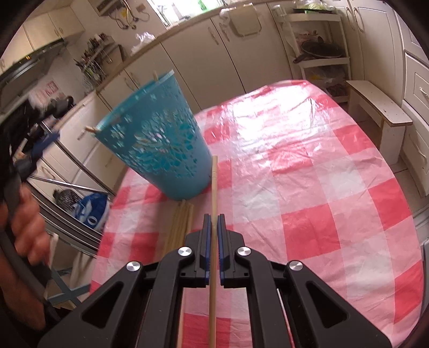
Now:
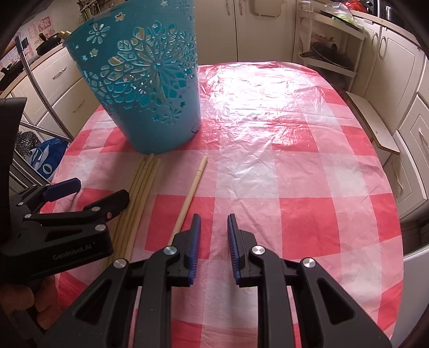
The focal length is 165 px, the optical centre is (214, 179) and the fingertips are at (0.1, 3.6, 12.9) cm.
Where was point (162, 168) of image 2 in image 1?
[192, 211]
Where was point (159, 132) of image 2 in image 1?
[184, 184]
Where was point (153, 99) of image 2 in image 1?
[172, 164]
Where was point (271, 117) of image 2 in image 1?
[270, 146]
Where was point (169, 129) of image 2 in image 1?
[190, 180]
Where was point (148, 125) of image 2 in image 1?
[174, 181]
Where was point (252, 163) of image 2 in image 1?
[258, 192]
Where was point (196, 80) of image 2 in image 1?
[200, 138]
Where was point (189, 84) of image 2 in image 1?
[194, 145]
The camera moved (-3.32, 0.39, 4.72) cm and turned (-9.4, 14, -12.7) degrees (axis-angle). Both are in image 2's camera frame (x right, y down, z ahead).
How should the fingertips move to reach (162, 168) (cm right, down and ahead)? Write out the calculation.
Same point in image 1: (192, 211)
Lens distortion: too large to triangulate
Estimated depth ≈ 16.3 cm
Right of the camera ≈ -5.4 cm
Down from the camera ≈ -1.1 cm
Offset = (right, down, depth) - fingertips = (-5.4, -1.1, 16.3) - (0.1, 3.6, 12.9) = (-5.5, -4.7, 3.4) cm
Between the fingers? no
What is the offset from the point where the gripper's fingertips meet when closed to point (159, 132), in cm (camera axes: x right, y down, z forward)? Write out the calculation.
Same point in image 1: (184, 184)
Lens distortion: too large to triangulate
Estimated depth ≈ 14.9 cm
Right of the camera ≈ -5.4 cm
Down from the camera ≈ -4.5 cm
Offset = (right, down, depth) - fingertips = (-5.4, -4.5, 14.9) - (0.1, 3.6, 12.9) = (-5.5, -8.1, 2.0) cm
Between the fingers? no
